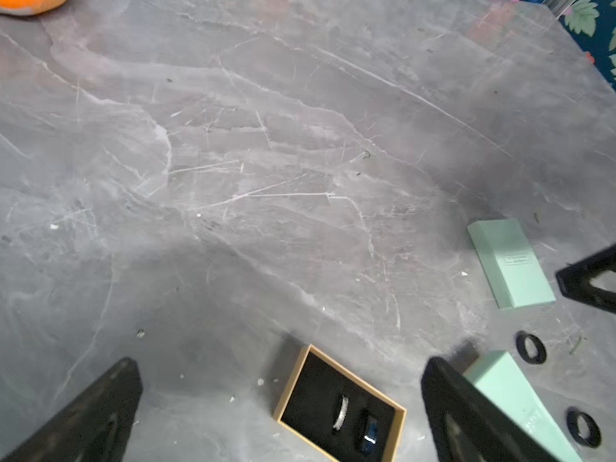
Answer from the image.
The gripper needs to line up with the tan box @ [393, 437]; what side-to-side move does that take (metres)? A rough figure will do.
0.07 meters right.
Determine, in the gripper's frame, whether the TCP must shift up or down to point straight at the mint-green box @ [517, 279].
Down.
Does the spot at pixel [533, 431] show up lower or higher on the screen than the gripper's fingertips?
Lower.
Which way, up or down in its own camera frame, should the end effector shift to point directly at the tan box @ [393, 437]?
Down.
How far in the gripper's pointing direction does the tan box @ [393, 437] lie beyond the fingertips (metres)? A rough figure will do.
0.05 meters.
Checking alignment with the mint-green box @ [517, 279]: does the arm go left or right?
Right.
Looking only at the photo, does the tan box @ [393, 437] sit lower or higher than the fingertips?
Lower.
